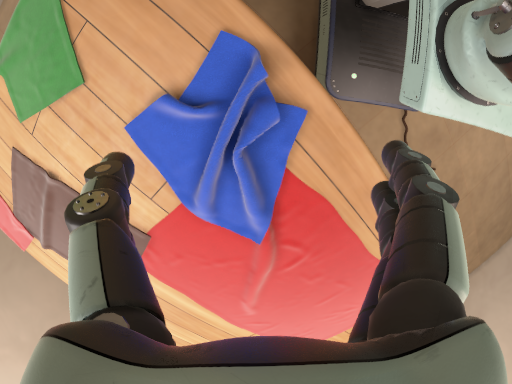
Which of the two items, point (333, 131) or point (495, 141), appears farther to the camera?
point (495, 141)

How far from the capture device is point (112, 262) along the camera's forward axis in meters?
0.064

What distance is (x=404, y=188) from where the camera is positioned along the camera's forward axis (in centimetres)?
9.8

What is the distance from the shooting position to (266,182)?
0.475 metres

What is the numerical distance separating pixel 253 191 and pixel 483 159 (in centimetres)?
181.7

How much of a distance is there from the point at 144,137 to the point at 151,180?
0.093m

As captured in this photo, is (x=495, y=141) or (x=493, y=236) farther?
(x=493, y=236)

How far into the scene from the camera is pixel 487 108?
28.9 cm

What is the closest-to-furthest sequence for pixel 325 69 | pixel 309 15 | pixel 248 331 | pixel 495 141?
pixel 248 331, pixel 325 69, pixel 309 15, pixel 495 141

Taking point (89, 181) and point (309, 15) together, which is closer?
point (89, 181)

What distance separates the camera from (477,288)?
1744mm

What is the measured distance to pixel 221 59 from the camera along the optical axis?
1.183ft

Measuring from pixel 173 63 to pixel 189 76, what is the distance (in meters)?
0.037

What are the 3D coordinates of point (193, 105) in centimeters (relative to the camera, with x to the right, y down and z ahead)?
(-10.6, -14.6, 39.7)

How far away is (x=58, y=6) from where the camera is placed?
0.274m

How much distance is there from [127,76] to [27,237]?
2.184ft

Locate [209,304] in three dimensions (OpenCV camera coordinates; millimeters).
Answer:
(-139, 337, 691)

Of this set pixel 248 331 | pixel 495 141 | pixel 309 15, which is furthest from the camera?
pixel 495 141

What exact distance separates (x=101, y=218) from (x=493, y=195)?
7.905ft

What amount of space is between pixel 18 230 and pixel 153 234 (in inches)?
21.60

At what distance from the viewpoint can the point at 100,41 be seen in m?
0.330

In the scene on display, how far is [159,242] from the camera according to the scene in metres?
0.562

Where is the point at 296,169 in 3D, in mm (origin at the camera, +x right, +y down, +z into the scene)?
(76, -42, 467)
